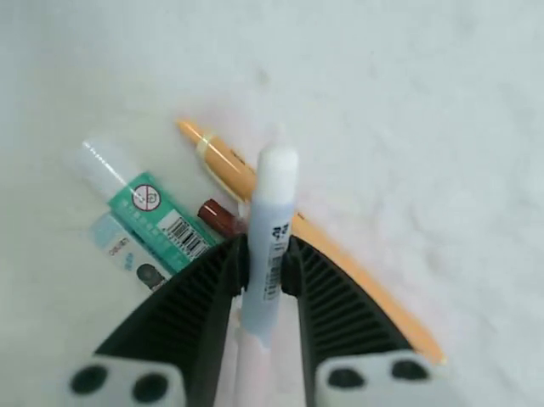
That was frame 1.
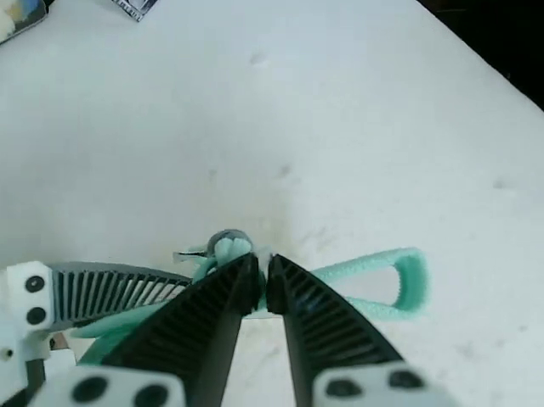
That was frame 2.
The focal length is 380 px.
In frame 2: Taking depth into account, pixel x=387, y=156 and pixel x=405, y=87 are 81 mm apart.
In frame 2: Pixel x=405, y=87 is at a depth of 395 mm.
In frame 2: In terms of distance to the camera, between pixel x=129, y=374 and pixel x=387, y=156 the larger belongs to pixel x=387, y=156.
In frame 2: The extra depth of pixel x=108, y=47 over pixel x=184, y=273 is 55 mm.
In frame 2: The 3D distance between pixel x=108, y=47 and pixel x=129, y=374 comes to 387 mm.
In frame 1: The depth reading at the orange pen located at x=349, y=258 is 173 mm.
